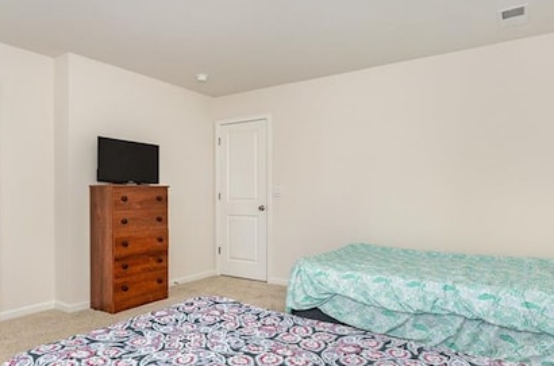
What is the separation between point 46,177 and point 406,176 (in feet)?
11.7

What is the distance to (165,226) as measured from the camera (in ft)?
14.0

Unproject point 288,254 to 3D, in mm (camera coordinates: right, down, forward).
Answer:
(135, 874, 4773)

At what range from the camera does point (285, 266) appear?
188 inches

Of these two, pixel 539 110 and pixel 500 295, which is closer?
pixel 500 295

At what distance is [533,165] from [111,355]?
11.8 feet

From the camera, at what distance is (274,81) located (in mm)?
4721

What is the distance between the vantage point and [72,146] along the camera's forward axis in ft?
12.3

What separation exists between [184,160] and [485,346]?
12.3ft

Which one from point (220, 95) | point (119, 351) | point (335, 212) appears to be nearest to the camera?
point (119, 351)

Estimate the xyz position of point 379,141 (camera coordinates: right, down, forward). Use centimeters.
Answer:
(107, -43, 424)

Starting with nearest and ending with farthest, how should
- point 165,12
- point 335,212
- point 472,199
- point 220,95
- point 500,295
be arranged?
1. point 500,295
2. point 165,12
3. point 472,199
4. point 335,212
5. point 220,95

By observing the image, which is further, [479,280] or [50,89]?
[50,89]

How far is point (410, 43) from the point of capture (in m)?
3.61

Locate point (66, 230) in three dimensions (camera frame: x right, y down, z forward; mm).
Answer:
(-2021, 460, 3755)

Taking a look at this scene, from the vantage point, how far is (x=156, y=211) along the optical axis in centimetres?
414

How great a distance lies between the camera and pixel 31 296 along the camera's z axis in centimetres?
368

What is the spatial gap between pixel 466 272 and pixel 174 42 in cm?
300

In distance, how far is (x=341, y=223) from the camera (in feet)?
14.5

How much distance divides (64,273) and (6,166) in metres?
1.12

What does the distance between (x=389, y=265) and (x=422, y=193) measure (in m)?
1.17

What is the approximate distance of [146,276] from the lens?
398 cm

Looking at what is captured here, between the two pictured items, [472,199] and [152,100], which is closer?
[472,199]
